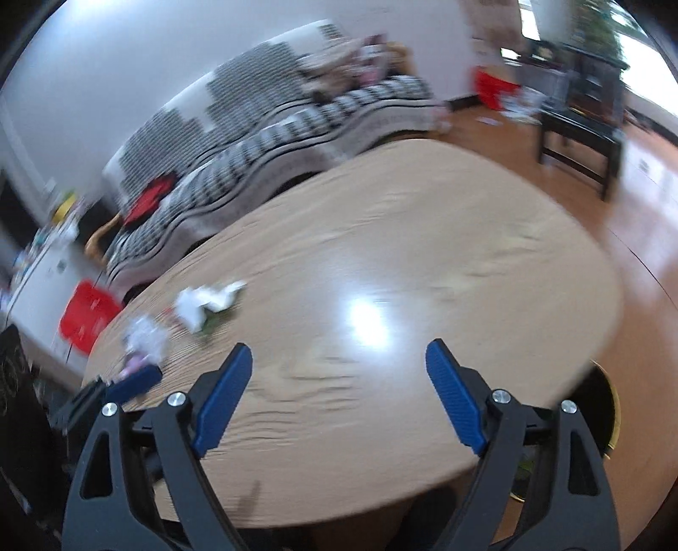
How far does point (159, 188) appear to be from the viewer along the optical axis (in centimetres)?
100.7

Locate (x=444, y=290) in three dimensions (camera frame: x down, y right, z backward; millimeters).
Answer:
(12, 103, -241)

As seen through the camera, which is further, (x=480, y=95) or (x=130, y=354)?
(x=480, y=95)

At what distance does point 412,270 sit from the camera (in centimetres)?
27.2

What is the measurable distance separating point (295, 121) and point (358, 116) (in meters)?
0.224

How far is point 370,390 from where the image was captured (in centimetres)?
20.8

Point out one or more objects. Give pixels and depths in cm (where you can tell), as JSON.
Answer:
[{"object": "dark gold-rimmed bin", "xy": [606, 407]}, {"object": "red container", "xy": [87, 316]}, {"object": "dark low table", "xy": [581, 136]}, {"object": "oval wooden table", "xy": [403, 254], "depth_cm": 28.9}, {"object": "striped sofa", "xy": [276, 127], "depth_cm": 84.7}, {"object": "crumpled white paper", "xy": [208, 303], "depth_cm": 35.4}]

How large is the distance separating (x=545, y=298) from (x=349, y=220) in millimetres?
274

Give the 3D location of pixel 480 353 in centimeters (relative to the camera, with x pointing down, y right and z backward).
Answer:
(6.3, 11.8, -18.9)

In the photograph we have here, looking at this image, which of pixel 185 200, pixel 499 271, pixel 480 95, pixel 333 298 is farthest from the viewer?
pixel 480 95

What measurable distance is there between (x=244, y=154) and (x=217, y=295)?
65.2 cm

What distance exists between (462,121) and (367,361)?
1805 millimetres

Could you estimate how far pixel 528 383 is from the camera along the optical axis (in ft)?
0.507

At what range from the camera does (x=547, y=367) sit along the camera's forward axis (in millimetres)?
153

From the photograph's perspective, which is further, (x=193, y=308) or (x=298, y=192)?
(x=298, y=192)

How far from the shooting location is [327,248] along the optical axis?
34.6cm

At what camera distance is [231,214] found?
0.859 meters

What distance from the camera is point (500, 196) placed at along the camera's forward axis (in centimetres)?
28.5
